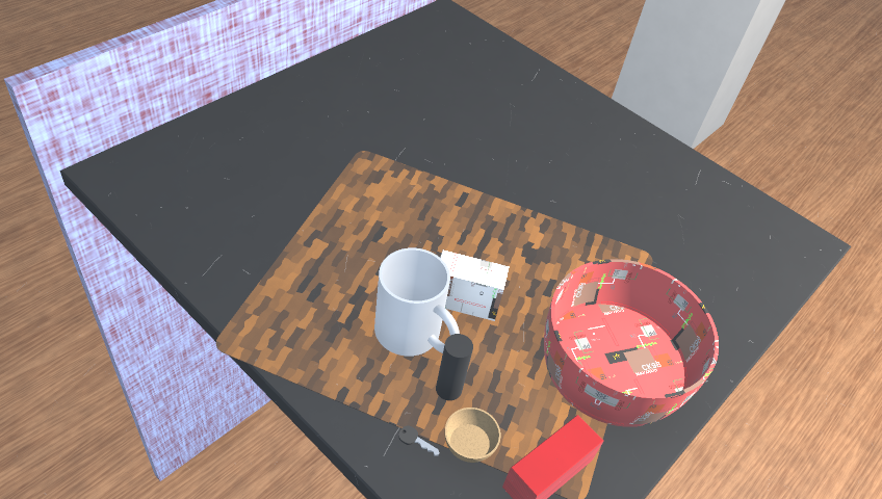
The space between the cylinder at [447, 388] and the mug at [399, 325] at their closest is 0.5 centimeters.
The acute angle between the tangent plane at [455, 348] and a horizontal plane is 1°.
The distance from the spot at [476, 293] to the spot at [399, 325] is 10.3 centimeters.
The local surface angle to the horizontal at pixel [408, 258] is 90°.
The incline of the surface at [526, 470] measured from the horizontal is 0°.
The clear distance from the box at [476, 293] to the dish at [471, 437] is 12.9 centimeters.
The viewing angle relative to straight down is 42°.
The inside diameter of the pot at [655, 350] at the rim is 17.0 centimeters.
